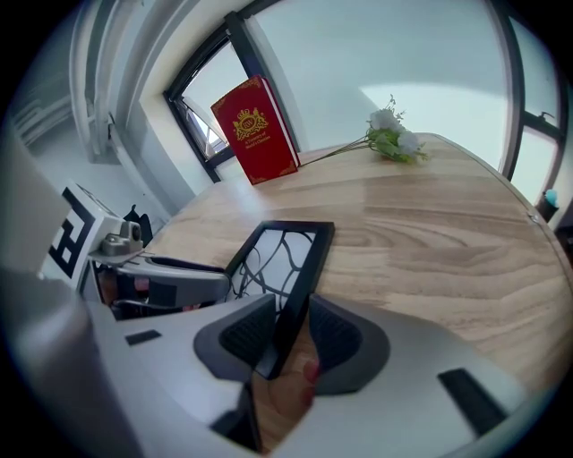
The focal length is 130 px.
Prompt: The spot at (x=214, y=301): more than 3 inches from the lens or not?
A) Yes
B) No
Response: A

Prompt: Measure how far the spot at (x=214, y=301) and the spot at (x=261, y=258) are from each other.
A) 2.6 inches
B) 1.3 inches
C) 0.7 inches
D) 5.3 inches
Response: A

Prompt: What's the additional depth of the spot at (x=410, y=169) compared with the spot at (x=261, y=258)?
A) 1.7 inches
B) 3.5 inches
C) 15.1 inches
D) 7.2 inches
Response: A

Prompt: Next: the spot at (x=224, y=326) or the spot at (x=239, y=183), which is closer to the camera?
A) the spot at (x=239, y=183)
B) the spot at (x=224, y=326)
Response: B

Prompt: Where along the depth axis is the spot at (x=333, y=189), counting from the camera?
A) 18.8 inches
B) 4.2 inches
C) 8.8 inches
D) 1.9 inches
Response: C

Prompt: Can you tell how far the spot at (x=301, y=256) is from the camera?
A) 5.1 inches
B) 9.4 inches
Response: A

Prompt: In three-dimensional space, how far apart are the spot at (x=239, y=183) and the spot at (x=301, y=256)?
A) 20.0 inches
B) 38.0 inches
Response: A

